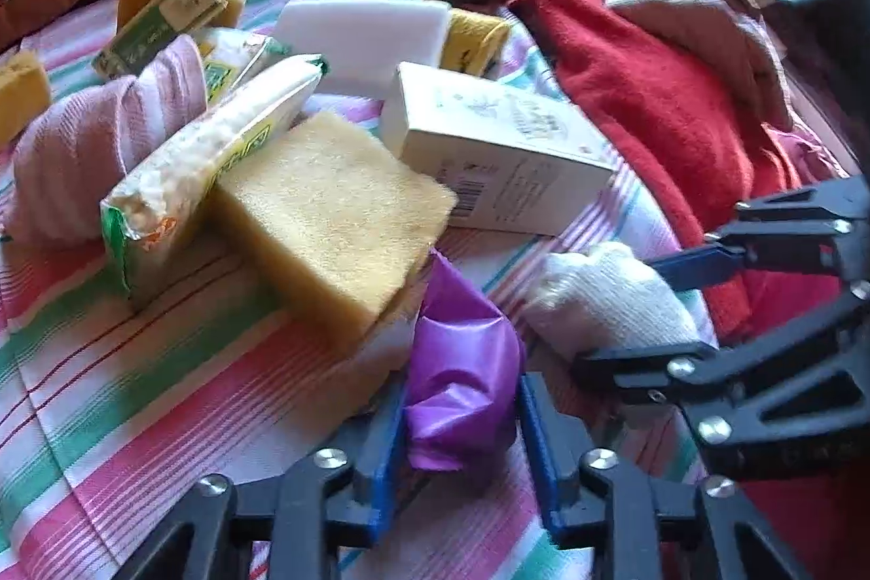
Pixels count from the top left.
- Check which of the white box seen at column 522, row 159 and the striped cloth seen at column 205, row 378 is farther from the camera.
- Between the white box seen at column 522, row 159 and the striped cloth seen at column 205, row 378, the greater distance from the camera belongs to the white box.
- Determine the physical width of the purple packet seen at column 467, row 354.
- The width across the purple packet seen at column 467, row 354 works out to 3.1 centimeters.
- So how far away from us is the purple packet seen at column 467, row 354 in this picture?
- The estimated depth of the purple packet seen at column 467, row 354 from the camera is 10.3 centimeters.
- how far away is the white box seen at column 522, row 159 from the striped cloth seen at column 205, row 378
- The striped cloth seen at column 205, row 378 and the white box seen at column 522, row 159 are 13.9 centimeters apart.
